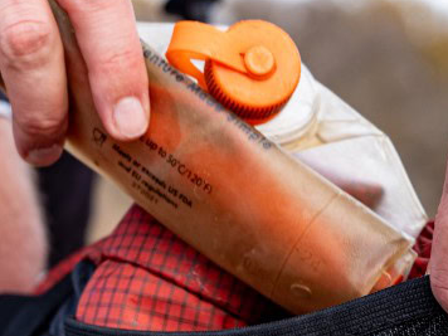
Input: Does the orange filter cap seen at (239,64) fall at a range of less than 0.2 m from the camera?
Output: No
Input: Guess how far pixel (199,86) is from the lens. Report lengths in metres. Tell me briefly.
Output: Roughly 0.494 m from the viewpoint.
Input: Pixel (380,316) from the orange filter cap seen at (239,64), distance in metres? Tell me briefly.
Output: It's about 0.102 m.
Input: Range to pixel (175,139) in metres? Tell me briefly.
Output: It's roughly 0.489 m from the lens.
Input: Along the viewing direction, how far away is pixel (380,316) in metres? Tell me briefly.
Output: 0.464 m.
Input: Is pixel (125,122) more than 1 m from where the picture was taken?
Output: No
